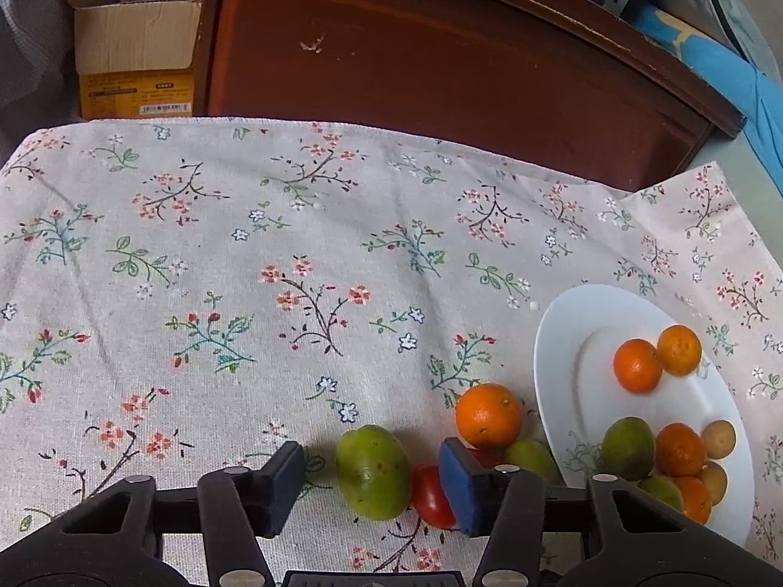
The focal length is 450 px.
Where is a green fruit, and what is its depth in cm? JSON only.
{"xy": [374, 480], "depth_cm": 15.4}
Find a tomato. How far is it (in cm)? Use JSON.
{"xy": [432, 503], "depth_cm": 16.1}
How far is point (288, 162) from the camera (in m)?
0.27
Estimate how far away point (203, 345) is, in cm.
18.7
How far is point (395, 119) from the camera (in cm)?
30.3
